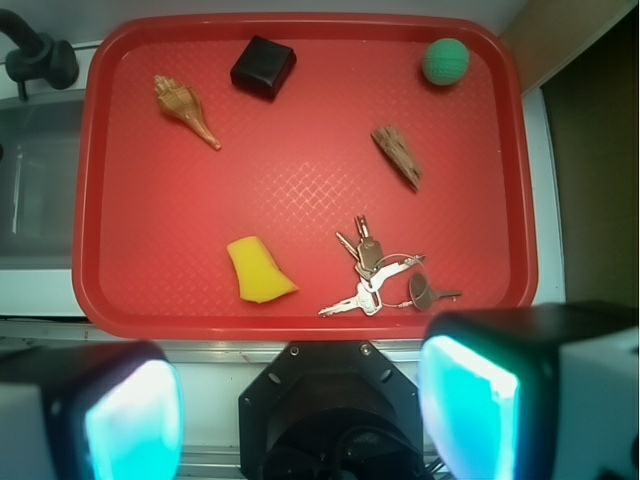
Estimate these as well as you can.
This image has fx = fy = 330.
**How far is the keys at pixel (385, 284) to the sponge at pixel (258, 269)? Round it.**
11 centimeters

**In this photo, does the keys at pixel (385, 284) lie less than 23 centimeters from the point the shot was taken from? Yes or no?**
No

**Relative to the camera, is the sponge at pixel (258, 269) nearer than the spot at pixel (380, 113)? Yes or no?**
Yes

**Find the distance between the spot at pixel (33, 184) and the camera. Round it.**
30 centimeters

